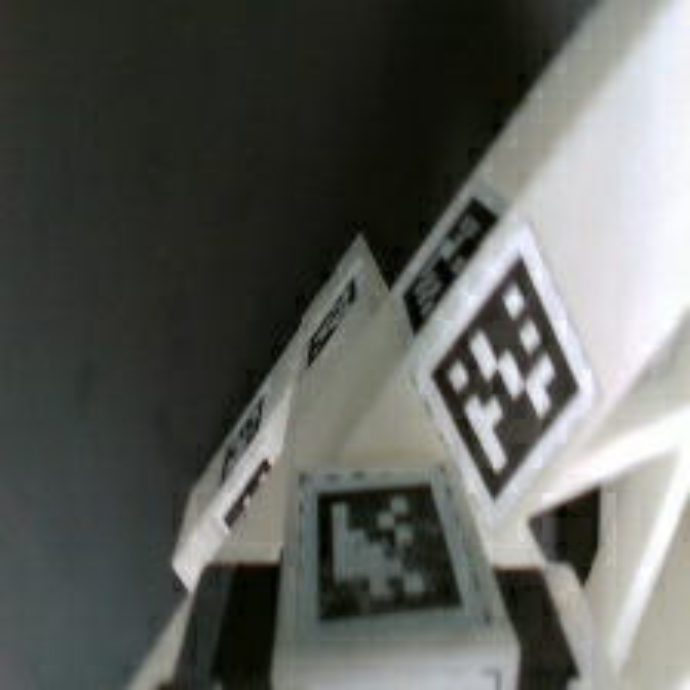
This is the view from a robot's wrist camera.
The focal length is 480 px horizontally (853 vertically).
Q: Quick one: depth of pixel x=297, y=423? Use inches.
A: Around 4.8 inches
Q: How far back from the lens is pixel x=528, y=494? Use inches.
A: Around 3.6 inches
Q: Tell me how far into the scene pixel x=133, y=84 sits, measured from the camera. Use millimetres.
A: Around 175 millimetres
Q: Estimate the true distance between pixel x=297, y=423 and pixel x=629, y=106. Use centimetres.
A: Around 8.0 centimetres
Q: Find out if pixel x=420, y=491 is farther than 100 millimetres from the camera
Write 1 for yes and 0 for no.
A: 0
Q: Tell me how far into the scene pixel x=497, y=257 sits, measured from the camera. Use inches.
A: Around 3.3 inches
